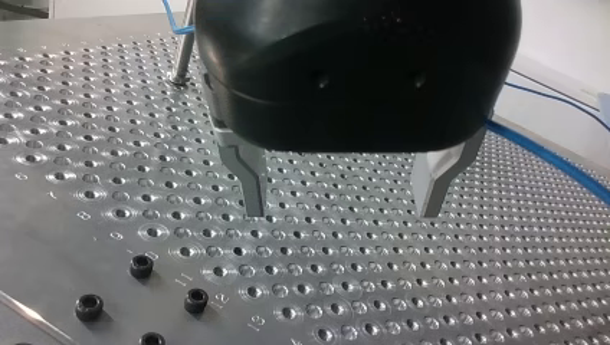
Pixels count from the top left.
**Question:** Under 57 centimeters from the camera, the surface at (488, 217)? Answer yes or no.
**Answer:** yes

**Question:** Under 70 centimeters from the camera, the surface at (517, 250)? Answer yes or no.
**Answer:** yes

**Question:** Under 10 centimeters from the camera, the surface at (194, 327)? Answer yes or no.
**Answer:** no

**Question:** Under 40 centimeters from the camera, the surface at (85, 275)? Answer yes or no.
**Answer:** yes

**Question:** Under 20 centimeters from the camera, the surface at (485, 174)? Answer yes or no.
**Answer:** no

**Question:** Under 70 centimeters from the camera, the surface at (563, 262)? Answer yes or no.
**Answer:** yes

